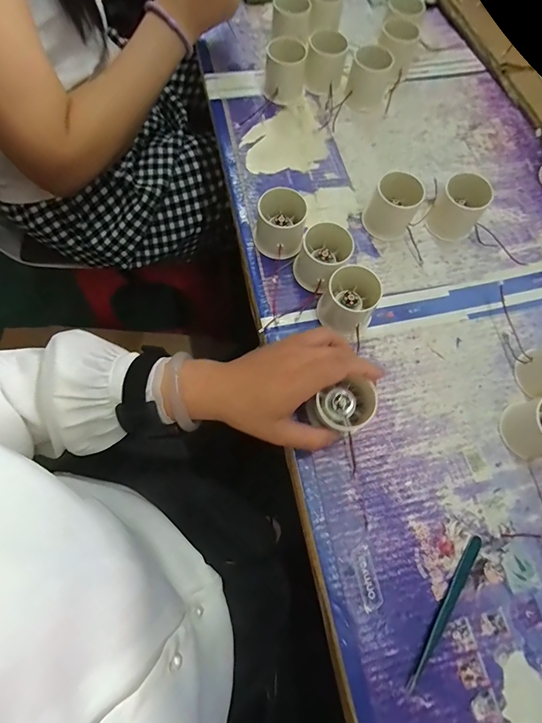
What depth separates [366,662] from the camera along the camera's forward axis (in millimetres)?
291

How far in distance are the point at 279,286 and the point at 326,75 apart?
319 millimetres

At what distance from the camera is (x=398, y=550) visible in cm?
31.8

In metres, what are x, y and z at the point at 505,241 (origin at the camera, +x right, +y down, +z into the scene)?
(0.275, -0.140, 0.436)

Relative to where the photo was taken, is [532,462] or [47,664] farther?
[532,462]

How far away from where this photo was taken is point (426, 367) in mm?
381

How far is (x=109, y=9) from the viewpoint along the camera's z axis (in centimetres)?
58.5

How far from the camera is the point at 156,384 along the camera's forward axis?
0.308 m

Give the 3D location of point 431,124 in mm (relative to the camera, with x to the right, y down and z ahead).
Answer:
(217, -320, 505)

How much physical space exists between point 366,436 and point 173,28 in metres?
0.505

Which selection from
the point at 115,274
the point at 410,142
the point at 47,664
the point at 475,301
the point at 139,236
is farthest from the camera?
the point at 115,274

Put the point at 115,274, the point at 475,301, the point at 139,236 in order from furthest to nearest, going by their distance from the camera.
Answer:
the point at 115,274 → the point at 139,236 → the point at 475,301

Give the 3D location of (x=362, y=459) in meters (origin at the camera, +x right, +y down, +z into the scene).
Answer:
(0.084, 0.091, 0.345)

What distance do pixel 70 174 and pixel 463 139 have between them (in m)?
0.505

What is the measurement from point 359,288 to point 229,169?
0.226m

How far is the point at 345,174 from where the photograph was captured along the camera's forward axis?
0.460 meters

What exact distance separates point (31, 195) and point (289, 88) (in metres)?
0.391

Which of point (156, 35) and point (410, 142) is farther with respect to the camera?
point (410, 142)

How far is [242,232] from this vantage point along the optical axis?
427 millimetres

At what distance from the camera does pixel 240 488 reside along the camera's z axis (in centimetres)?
53.6

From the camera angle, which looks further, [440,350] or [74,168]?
[74,168]

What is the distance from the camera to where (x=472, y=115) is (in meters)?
0.516

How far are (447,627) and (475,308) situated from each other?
0.301 meters
